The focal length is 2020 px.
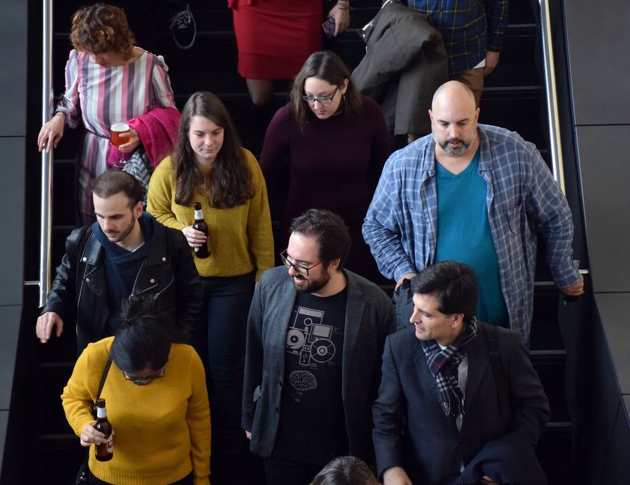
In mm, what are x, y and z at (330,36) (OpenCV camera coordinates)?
(95, -1306, 12816)

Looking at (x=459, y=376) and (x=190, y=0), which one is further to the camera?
(x=190, y=0)

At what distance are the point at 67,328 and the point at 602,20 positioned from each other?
12.3 feet

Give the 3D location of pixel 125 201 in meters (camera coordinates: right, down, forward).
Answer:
(-0.85, -0.19, 9.08)

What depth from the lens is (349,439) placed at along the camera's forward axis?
9180 mm

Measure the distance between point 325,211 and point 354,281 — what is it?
0.35 m

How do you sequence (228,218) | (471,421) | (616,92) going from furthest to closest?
(616,92)
(228,218)
(471,421)

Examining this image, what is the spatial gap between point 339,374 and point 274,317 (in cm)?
39

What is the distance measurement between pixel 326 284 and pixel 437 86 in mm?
2785

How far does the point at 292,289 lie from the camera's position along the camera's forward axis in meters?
9.02

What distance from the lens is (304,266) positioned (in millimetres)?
8687

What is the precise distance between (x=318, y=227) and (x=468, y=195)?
42.5 inches

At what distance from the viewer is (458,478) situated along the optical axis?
8388mm

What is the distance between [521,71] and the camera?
1409cm

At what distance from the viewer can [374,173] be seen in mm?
11370

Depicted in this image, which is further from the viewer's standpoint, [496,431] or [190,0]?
[190,0]

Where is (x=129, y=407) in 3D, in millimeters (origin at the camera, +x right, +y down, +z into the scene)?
(-797, 708, 8700)

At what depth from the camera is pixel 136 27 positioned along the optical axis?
13306 millimetres

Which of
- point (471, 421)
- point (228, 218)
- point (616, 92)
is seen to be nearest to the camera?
point (471, 421)

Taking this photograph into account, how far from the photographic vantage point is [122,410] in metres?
8.68

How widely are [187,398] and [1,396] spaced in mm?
1475

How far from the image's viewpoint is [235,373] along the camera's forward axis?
1061 centimetres
